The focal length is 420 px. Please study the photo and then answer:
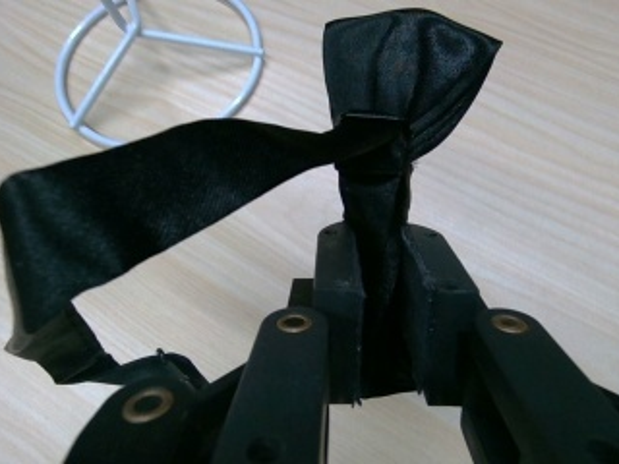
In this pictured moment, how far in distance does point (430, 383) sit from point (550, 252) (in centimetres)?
17.2

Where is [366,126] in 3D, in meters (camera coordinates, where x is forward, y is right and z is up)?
(0.088, 0.012, 0.022)

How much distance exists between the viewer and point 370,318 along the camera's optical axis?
0.303 feet

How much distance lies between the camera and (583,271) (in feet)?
0.679

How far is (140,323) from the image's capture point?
225 mm

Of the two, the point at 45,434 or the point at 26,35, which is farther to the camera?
the point at 26,35

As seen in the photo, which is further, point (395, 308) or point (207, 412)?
point (395, 308)

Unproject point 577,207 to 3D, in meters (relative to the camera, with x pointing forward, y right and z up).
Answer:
(0.218, 0.146, 0.013)

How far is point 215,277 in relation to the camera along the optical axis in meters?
0.229

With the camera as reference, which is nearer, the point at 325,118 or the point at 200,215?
the point at 200,215

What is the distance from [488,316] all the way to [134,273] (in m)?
0.207

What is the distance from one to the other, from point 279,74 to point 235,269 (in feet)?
0.424

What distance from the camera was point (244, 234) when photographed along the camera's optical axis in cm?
23.5

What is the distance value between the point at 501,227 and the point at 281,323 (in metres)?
0.184

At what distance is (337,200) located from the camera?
235 millimetres

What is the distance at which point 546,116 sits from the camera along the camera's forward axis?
239 millimetres

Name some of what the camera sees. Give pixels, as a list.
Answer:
- black satin bow tie [395,78]

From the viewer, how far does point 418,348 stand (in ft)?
0.260
